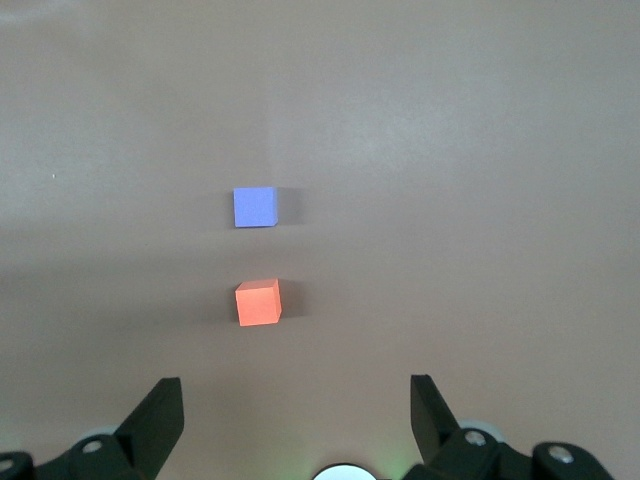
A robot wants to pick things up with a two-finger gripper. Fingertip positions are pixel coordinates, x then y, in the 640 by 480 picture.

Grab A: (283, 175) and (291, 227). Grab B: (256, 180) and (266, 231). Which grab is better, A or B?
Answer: B

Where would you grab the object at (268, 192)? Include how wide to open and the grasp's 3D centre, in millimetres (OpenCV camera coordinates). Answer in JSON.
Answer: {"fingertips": [[232, 205], [283, 205]], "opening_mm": 83, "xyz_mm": [-104, -58, 628]}

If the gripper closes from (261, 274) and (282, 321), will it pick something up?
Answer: Yes

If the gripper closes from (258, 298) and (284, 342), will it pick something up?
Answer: No

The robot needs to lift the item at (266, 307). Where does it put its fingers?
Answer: [[236, 308], [283, 287]]

